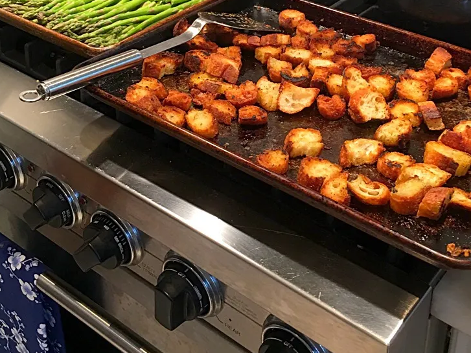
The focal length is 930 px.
- Please tell me the depth of the metal spatula at (137, 56) as seen from the camera.
- Roughly 95.3cm.
